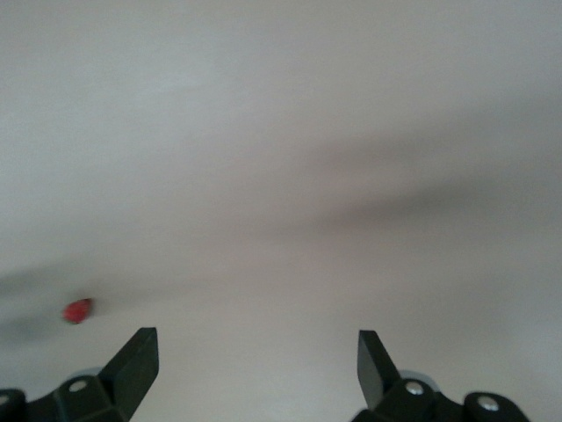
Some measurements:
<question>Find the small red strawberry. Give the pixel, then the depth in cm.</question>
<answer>(78,309), 46.8cm</answer>
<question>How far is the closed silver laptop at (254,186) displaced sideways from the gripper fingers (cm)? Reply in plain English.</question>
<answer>I can't tell, because I don't see any closed silver laptop.</answer>
